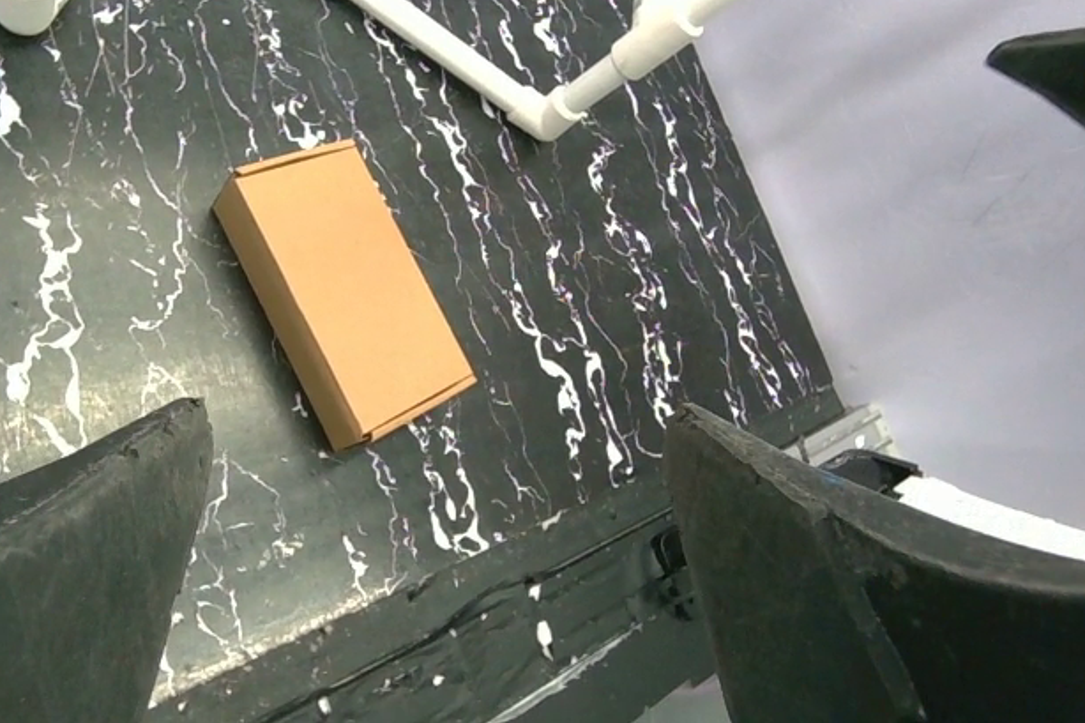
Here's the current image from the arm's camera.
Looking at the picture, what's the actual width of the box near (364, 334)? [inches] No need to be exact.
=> 4 in
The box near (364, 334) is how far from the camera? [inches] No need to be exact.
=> 19 in
